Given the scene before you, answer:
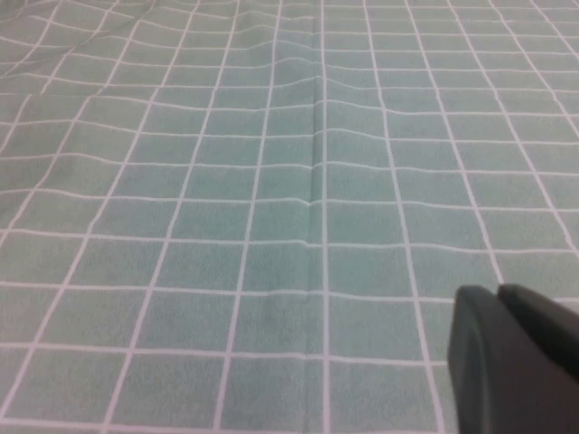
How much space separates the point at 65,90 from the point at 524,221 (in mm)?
326

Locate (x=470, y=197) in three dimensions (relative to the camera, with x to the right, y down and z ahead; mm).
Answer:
(107, -15, 313)

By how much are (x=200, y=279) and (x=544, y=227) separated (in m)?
0.184

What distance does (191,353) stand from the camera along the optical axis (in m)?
0.237

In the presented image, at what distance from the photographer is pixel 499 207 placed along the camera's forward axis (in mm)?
306

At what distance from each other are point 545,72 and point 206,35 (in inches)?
10.98

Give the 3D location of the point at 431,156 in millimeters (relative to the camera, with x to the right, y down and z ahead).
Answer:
(93, -42, 343)

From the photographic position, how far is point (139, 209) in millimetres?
310

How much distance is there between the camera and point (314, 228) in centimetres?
29.5

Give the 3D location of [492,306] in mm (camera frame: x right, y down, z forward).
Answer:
(36, 14, 94)

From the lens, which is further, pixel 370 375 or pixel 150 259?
pixel 150 259

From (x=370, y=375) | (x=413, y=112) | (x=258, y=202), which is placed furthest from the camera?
(x=413, y=112)

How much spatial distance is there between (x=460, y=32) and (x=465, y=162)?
0.199 metres

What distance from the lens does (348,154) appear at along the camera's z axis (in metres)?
0.346

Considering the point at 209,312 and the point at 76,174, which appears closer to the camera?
the point at 209,312

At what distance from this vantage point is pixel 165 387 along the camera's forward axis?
0.225 m

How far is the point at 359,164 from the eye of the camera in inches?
13.28

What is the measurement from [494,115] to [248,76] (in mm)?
184

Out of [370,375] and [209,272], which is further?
[209,272]

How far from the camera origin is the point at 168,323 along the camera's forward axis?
0.249 meters

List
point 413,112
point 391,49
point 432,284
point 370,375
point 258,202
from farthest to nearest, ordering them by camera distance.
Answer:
point 391,49 → point 413,112 → point 258,202 → point 432,284 → point 370,375

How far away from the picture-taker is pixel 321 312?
0.252m
